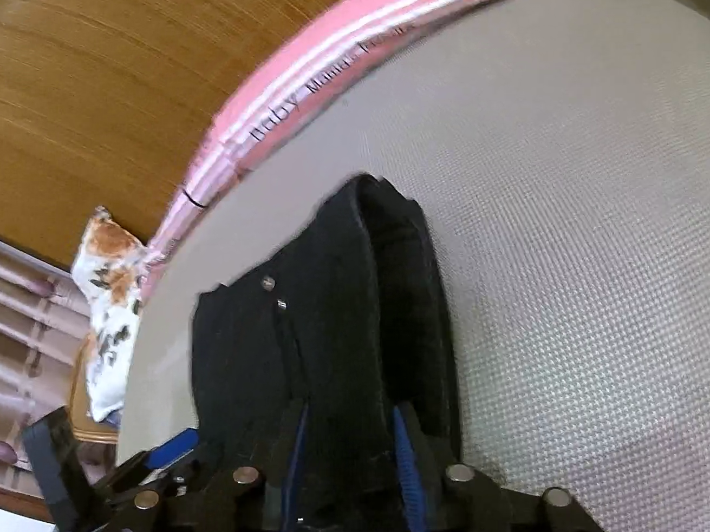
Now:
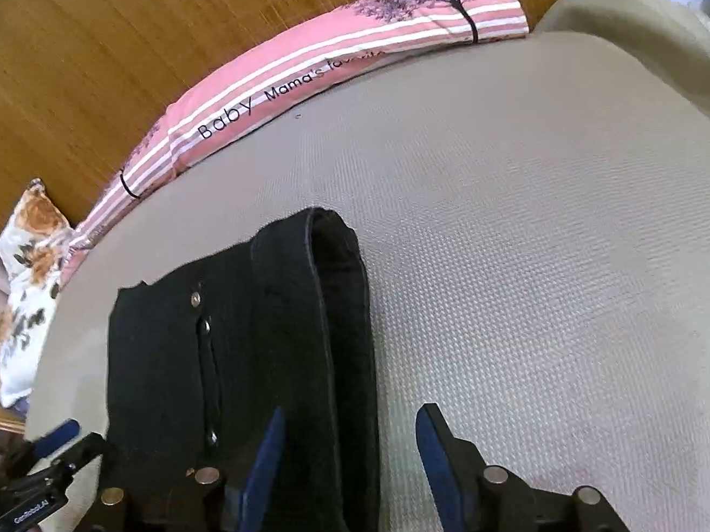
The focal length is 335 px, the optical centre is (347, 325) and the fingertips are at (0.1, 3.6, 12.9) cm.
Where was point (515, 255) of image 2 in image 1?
[578, 207]
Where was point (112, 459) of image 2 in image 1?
[201, 462]
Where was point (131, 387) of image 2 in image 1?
[217, 385]
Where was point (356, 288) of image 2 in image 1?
[419, 253]
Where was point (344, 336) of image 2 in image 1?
[416, 305]
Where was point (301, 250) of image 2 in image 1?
[352, 219]
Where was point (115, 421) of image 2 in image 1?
[203, 422]
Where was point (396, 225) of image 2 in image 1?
[456, 194]
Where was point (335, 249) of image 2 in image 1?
[393, 217]
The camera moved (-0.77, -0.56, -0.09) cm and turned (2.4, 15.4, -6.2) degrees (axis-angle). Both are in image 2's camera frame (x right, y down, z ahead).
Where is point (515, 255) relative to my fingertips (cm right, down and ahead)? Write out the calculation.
Match in image 1: (578, 207)
Lens distortion: too large to triangulate
Estimated depth ≈ 17.1 cm
Right of the camera ≈ 9.5 cm
Down from the camera ≈ -4.0 cm
From the fingertips = (right, down, depth) - fingertips = (9.5, -4.0, 17.1) - (0.1, 3.6, 12.9) = (9.4, -7.6, 4.2) cm
Between the fingers? no
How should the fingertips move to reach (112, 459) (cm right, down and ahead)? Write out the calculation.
Match in image 1: (201, 462)
Lens distortion: too large to triangulate
Estimated depth ≈ 21.1 cm
Right of the camera ≈ -19.6 cm
Down from the camera ≈ 11.2 cm
From the fingertips = (right, down, depth) - fingertips = (-19.6, 11.2, 21.1) - (0.1, 3.6, 12.9) = (-19.7, 7.6, 8.2) cm
Between the fingers? no
